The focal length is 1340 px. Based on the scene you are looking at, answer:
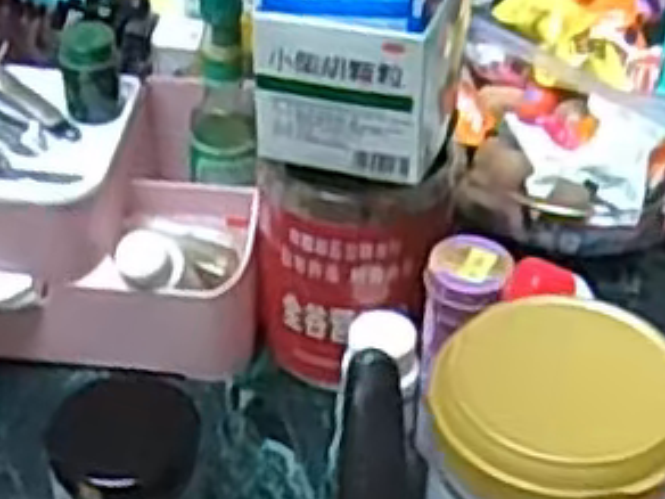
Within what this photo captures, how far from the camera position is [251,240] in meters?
0.680

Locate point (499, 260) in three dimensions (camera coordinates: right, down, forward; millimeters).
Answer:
(75, 5, 609)

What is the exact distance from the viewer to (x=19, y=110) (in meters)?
0.697

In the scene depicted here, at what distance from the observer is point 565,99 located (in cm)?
82.9

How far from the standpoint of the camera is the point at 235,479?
65.6cm

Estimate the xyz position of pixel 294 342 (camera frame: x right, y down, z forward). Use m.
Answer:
(-0.020, 0.049, 0.693)

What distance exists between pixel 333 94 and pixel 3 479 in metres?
0.253

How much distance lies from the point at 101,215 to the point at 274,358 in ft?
0.398

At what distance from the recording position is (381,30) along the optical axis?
0.561 meters

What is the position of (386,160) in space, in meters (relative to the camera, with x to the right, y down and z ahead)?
(0.023, -0.039, 0.597)

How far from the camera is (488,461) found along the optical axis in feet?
1.636

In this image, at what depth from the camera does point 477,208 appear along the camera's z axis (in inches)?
30.33

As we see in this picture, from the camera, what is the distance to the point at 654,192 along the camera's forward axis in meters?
0.766

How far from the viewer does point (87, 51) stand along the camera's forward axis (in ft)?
2.238
